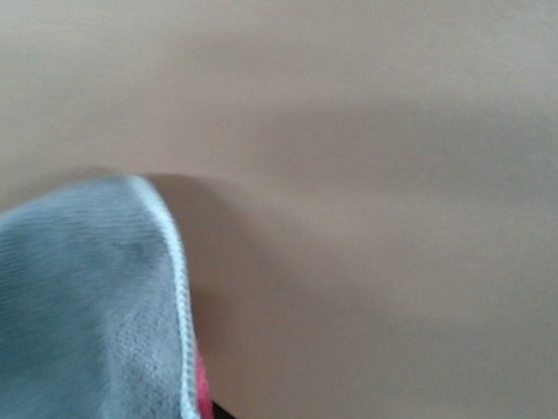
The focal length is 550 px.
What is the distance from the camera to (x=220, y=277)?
21.2 cm

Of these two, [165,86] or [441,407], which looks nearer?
[165,86]

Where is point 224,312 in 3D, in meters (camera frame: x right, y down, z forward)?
(-0.022, 0.041, 0.215)

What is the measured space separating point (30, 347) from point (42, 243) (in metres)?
0.04

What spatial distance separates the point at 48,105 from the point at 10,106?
14 mm

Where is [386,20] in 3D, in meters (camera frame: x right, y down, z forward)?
(0.037, -0.065, 0.191)

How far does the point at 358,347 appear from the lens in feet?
0.73

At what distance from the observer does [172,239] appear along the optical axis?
171 mm

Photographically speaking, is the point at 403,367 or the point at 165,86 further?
the point at 403,367

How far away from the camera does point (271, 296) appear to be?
0.21m

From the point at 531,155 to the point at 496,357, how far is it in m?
0.08

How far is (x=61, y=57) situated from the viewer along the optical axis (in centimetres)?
18.9

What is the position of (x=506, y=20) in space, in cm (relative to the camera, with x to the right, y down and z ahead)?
(7.8, -6.5, 19.2)

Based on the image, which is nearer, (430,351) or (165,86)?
(165,86)

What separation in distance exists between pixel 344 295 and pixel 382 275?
0.02 meters

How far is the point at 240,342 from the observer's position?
0.715 ft

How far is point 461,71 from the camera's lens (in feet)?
0.64

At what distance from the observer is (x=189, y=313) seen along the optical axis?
0.14m

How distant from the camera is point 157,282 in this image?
0.19 meters

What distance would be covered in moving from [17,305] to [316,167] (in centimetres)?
12.0

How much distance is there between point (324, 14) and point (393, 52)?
2.8 centimetres
